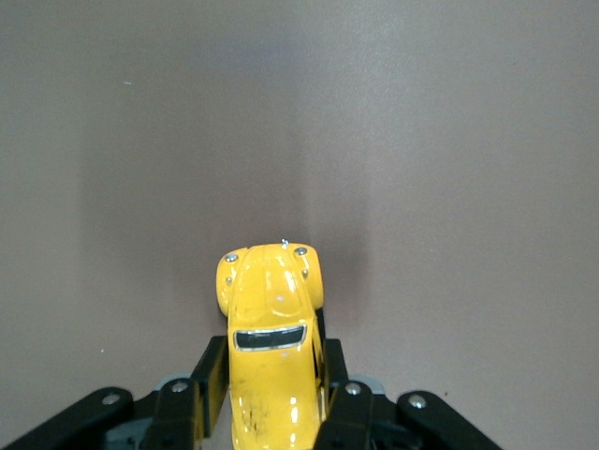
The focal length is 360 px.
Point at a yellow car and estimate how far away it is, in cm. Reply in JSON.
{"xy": [269, 285], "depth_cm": 15.1}
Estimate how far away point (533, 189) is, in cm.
17.8
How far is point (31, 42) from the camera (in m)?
0.182
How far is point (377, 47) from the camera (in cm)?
18.0
